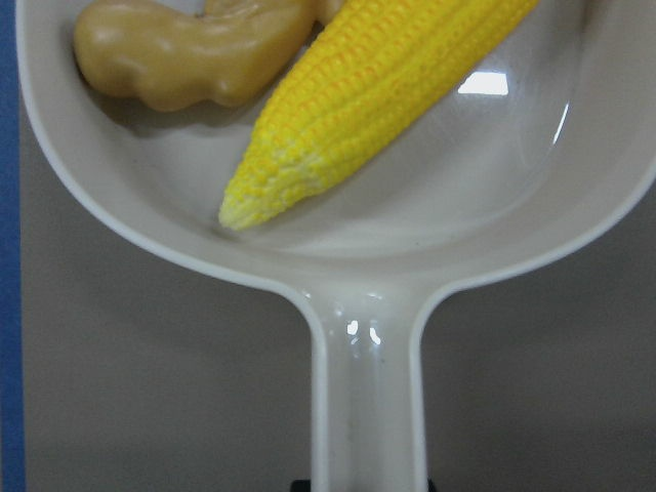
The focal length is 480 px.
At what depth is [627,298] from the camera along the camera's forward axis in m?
0.215

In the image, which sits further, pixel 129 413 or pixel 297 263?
pixel 129 413

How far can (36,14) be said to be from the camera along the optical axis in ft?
0.521

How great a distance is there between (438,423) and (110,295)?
154 millimetres

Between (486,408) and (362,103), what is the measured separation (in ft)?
0.474

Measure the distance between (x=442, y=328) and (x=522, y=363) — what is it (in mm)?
40

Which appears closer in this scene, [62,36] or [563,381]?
[62,36]

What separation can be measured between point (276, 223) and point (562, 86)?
0.133 metres

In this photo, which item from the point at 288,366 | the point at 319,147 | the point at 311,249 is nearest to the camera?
the point at 319,147

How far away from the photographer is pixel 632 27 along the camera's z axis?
182 mm

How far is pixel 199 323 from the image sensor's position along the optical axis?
20.7 cm

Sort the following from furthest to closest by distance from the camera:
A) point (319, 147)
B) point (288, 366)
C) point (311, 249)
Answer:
point (288, 366)
point (311, 249)
point (319, 147)

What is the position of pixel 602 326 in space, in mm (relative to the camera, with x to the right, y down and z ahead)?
(124, 35, 215)

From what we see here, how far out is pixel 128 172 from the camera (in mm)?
178

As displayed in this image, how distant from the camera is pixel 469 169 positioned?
198 millimetres

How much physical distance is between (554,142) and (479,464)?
145 mm

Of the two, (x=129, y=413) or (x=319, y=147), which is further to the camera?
(x=129, y=413)

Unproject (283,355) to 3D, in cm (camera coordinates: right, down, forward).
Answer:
(-2.0, 4.7, 20.9)

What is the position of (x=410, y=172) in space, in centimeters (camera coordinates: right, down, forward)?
(3.4, -3.1, 19.6)

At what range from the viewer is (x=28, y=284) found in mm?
203

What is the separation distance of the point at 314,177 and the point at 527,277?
0.362 feet

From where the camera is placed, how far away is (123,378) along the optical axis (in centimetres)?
20.6

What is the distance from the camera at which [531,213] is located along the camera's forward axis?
0.184 meters
